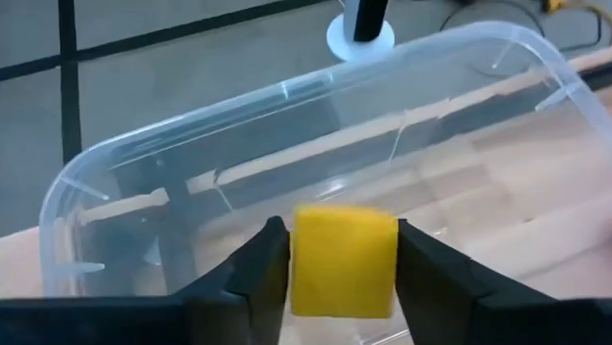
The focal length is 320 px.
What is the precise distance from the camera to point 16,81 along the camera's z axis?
138.3 centimetres

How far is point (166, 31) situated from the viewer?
144.7 cm

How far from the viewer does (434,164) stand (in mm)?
297

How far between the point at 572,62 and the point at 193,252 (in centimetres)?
41.7

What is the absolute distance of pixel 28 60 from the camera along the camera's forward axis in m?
1.426

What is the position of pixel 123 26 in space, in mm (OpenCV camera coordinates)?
(-835, -667, 1464)

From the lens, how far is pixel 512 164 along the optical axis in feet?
0.969

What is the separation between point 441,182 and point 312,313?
0.787 ft

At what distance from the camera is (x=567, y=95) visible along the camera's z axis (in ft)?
1.025

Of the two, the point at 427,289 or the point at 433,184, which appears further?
the point at 433,184

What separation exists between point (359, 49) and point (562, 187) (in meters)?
1.104

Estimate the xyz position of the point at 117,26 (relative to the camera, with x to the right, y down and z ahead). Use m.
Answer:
(-0.863, -0.668, 1.465)

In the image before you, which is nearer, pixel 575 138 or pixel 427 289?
pixel 427 289

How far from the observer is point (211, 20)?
145.9 centimetres

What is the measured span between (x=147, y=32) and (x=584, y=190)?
64.95 inches

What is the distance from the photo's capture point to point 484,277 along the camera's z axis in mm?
64

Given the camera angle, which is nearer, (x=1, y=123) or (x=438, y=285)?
(x=438, y=285)
